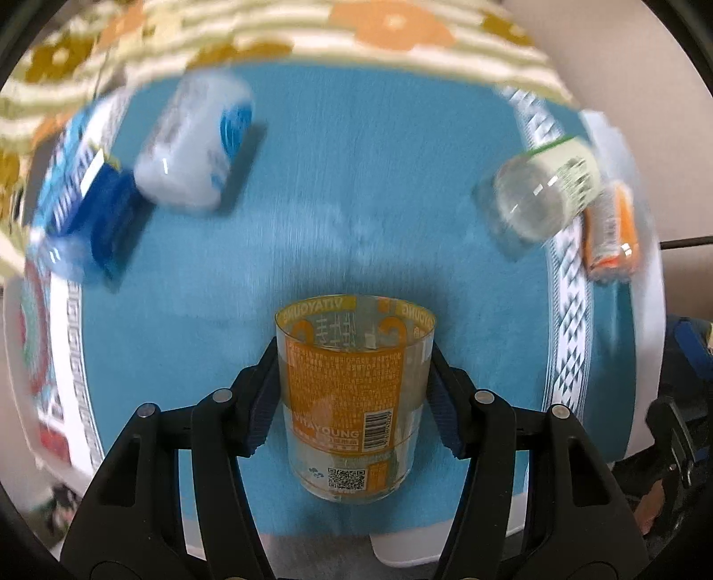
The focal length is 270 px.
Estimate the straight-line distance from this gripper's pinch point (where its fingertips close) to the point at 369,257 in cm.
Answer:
6.6

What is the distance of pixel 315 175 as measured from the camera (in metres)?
0.18

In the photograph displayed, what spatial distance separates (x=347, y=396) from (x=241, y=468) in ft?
0.49

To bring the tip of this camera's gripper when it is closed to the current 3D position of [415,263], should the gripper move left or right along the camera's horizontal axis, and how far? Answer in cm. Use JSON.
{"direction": "right", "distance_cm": 4.1}

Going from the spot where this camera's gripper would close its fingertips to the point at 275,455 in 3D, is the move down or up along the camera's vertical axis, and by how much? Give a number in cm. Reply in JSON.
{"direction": "down", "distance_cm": 9.2}

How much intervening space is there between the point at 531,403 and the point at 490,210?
166mm

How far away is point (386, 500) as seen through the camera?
0.16 m

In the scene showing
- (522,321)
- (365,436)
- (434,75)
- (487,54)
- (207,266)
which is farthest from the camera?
(487,54)

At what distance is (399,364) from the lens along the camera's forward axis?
79 millimetres

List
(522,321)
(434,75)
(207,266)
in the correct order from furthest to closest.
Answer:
(434,75), (522,321), (207,266)

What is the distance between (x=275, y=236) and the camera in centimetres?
17.2

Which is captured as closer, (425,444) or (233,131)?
(233,131)

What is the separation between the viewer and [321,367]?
0.253 ft

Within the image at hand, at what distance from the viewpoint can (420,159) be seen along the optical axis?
19.0cm

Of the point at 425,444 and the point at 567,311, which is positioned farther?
the point at 567,311

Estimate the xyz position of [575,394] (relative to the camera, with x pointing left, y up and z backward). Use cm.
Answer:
(-21.8, -11.9, -18.4)

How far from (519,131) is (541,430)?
10.32 inches

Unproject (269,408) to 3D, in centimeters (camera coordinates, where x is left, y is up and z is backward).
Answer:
(3.0, -4.8, -8.6)

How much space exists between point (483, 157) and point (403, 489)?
275 millimetres

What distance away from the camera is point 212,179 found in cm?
13.8

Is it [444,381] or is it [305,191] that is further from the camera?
[305,191]

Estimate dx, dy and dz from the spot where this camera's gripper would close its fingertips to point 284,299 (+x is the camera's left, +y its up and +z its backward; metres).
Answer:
(0.044, 0.019, -0.038)

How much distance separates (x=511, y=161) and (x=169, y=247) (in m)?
0.24

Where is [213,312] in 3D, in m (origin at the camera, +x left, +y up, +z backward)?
(0.092, -0.026, -0.162)

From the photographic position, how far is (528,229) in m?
0.16

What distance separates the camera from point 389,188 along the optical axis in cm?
18.4

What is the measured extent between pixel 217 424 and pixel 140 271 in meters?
0.16
